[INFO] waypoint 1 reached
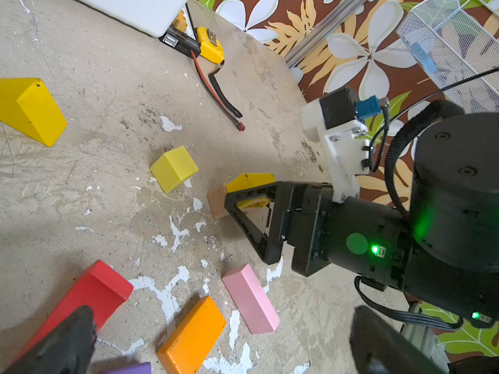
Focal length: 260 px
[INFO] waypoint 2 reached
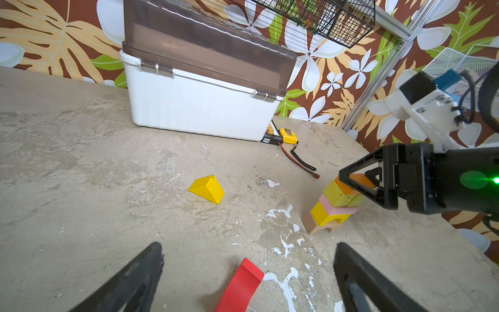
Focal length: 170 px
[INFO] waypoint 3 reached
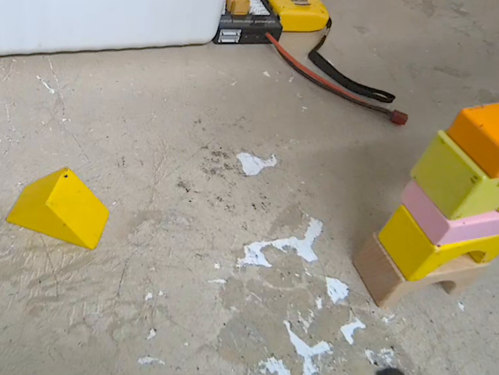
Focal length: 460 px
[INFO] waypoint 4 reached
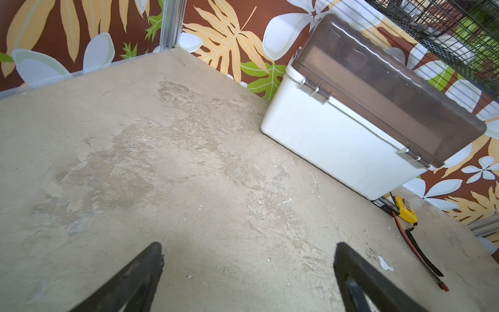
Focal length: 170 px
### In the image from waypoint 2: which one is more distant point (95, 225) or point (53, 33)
point (53, 33)

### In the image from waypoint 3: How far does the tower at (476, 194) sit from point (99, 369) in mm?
It's about 191 millimeters.

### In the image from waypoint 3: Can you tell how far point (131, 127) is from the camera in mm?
Estimated at 335 millimeters.

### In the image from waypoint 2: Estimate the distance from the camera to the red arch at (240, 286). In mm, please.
It's 208 millimeters away.

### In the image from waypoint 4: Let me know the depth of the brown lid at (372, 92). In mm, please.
The brown lid at (372, 92) sits about 288 millimeters away.

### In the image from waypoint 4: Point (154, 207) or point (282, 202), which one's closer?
point (154, 207)

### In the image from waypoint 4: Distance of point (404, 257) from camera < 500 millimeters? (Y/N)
Y

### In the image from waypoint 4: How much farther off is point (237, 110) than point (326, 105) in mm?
Looks like 95 millimeters.

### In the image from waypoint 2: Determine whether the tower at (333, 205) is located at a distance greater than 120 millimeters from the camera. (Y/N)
Y

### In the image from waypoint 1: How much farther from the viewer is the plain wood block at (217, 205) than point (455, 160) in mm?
The gap is 148 millimeters.

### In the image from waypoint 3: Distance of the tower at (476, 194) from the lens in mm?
Somewhere near 235 millimeters.

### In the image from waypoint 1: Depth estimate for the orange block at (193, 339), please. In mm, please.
That's 206 millimeters.

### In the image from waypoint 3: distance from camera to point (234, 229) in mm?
Around 303 millimeters.

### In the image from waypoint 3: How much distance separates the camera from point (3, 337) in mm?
I'd say 218 millimeters.

